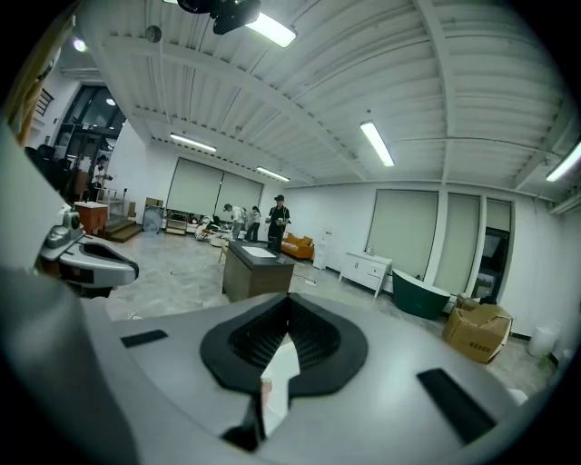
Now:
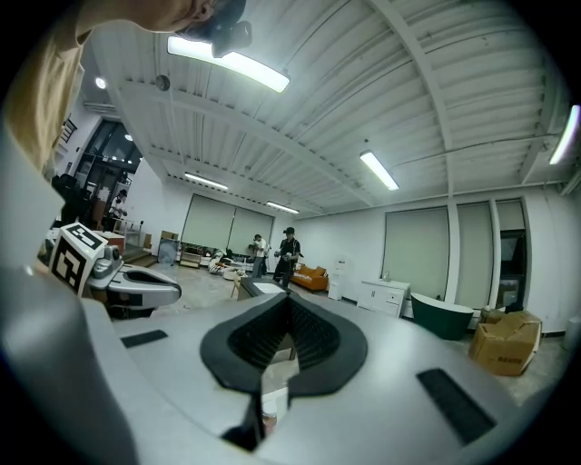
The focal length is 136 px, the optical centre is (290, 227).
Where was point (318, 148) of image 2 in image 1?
[316, 112]
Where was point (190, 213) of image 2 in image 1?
[175, 178]
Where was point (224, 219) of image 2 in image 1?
[211, 184]
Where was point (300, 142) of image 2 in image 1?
[298, 103]
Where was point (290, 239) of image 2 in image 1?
[279, 206]
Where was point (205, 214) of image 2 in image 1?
[191, 179]
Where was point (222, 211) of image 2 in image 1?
[209, 176]
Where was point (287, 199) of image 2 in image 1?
[278, 165]
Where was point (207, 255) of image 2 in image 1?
[193, 222]
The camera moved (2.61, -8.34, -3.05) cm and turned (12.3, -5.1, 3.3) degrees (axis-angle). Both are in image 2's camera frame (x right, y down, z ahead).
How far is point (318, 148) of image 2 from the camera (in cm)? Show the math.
Match in image 1: (316, 112)
Lens distortion: too large to triangulate
Depth ~ 203.1 cm
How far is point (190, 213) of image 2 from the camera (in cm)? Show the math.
Match in image 1: (175, 178)
Lens distortion: too large to triangulate
Depth ~ 439.1 cm
